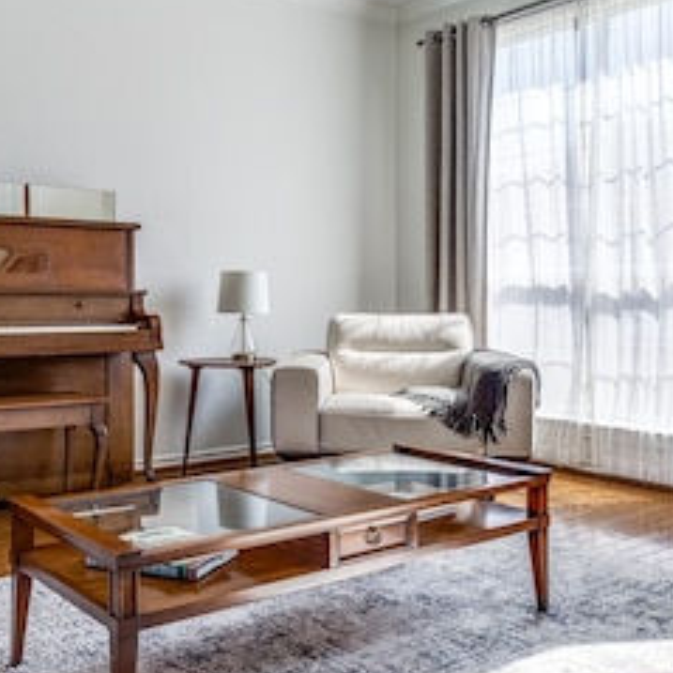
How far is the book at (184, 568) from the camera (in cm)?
194.4
